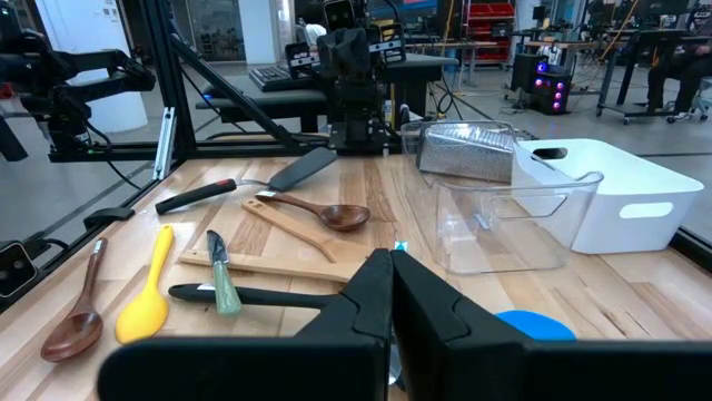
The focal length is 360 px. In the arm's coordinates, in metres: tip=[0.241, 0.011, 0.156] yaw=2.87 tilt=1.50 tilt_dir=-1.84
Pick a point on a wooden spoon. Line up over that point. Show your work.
Wooden spoon: at (75, 334)
Spot straight below the gripper: below the image
Gap right in the image ≈ -0.254 m
Gap up in the image ≈ 0.139 m
Image right, in the arm's axes = (cos(yaw), sin(yaw)) = (cos(2.87), sin(2.87)) = (-0.963, 0.268)
Image up, in the arm's axes = (-sin(yaw), cos(yaw)) = (-0.268, -0.963)
Move = gap right × image right + gap up × image up = -0.254 × (-0.963, 0.268) + 0.139 × (-0.268, -0.963) = (0.207, -0.202) m
Goal = tip + move = (0.241, 0.011) + (0.207, -0.202) = (0.448, -0.191) m
Distance to move = √(0.207² + (-0.202)²) = 0.289 m
Lined up already (within 0.02 m)? 0.289 ≥ 0.02, so no
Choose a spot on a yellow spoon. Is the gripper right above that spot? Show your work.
Yellow spoon: at (145, 313)
Spot straight below the gripper: below the image
Gap right in the image ≈ -0.210 m
Gap up in the image ≈ 0.170 m
Image right, in the arm's axes = (cos(yaw), sin(yaw)) = (cos(2.87), sin(2.87)) = (-0.963, 0.268)
Image up, in the arm's axes = (-sin(yaw), cos(yaw)) = (-0.268, -0.963)
Move = gap right × image right + gap up × image up = -0.210 × (-0.963, 0.268) + 0.170 × (-0.268, -0.963) = (0.157, -0.220) m
Goal = tip + move = (0.241, 0.011) + (0.157, -0.220) = (0.398, -0.209) m
Distance to move = √(0.157² + (-0.220)²) = 0.270 m
Lined up (within 0.02 m)? 0.270 ≥ 0.02, so no
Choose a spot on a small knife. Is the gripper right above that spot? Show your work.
Small knife: at (228, 302)
Spot straight below the gripper: below the image
Gap right in the image ≈ -0.123 m
Gap up in the image ≈ 0.155 m
Image right, in the arm's axes = (cos(yaw), sin(yaw)) = (cos(2.87), sin(2.87)) = (-0.963, 0.268)
Image up, in the arm's axes = (-sin(yaw), cos(yaw)) = (-0.268, -0.963)
Move = gap right × image right + gap up × image up = -0.123 × (-0.963, 0.268) + 0.155 × (-0.268, -0.963) = (0.077, -0.182) m
Goal = tip + move = (0.241, 0.011) + (0.077, -0.182) = (0.318, -0.171) m
Distance to move = √(0.077² + (-0.182)²) = 0.198 m
Lined up (within 0.02 m)? 0.198 ≥ 0.02, so no
